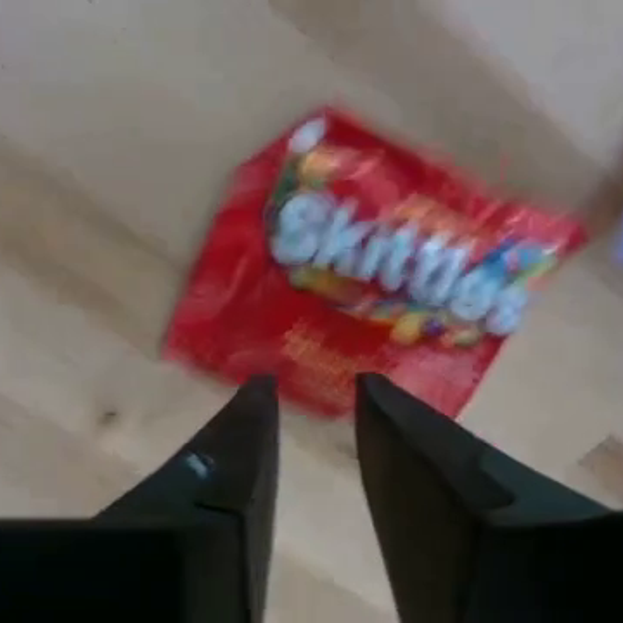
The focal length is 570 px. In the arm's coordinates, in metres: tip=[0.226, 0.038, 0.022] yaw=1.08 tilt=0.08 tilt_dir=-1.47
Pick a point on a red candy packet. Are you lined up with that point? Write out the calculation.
Red candy packet: pixel (372, 269)
Going straight down, the gripper lands at: (326, 346)
Gap right in the picture ≈ 0.009 m
Gap up in the picture ≈ 0.019 m
Picture right, in the arm's axes = (cos(yaw), sin(yaw)) = (cos(1.08), sin(1.08)) = (0.471, 0.882)
Picture up, in the arm's axes = (-sin(yaw), cos(yaw)) = (-0.882, 0.471)
Move = gap right · picture right + gap up · picture up = 0.009 · (0.471, 0.882) + 0.019 · (-0.882, 0.471) = (-0.013, 0.017) m
Goal = tip + move = (0.226, 0.038) + (-0.013, 0.017) = (0.213, 0.055) m
Length of the move = √((-0.013)² + 0.017²) = 0.021 m
Lined up (within 0.02 m)? 0.021 ≥ 0.02, so no
